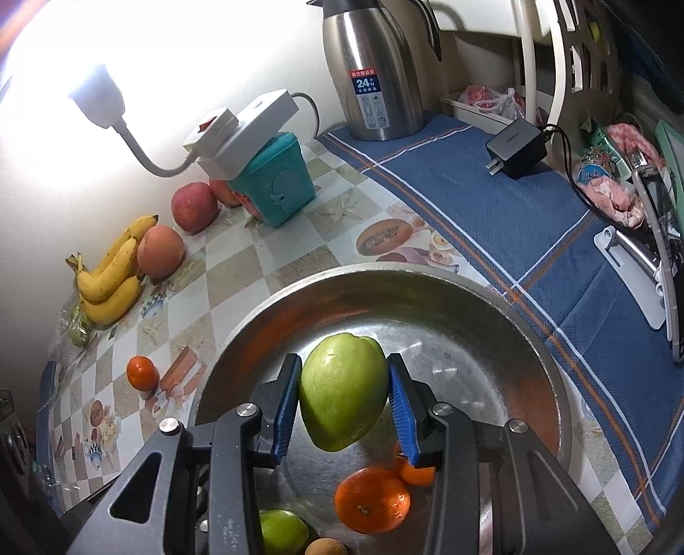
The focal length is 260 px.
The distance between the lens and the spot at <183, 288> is 0.279m.
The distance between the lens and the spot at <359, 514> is 0.095m.
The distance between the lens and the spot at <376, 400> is 0.102m.
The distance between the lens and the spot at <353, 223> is 0.251m.
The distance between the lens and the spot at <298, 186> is 0.270m.
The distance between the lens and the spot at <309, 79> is 0.330m.
